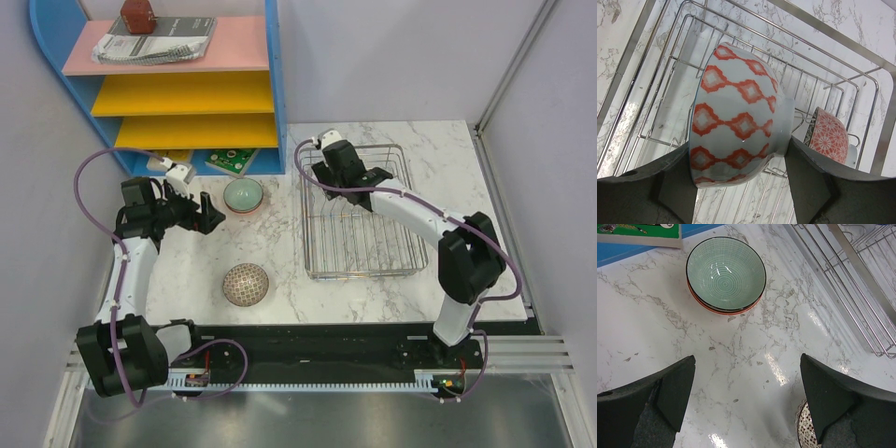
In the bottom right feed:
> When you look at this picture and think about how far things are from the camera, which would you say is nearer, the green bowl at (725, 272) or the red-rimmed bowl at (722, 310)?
the red-rimmed bowl
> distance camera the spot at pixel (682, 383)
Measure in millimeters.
122 mm
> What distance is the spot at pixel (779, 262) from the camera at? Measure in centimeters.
36.2 cm
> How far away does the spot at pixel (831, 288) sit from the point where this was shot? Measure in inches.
14.9 in
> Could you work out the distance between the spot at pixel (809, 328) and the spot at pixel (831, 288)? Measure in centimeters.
10.5 cm
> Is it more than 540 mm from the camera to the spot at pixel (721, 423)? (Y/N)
N
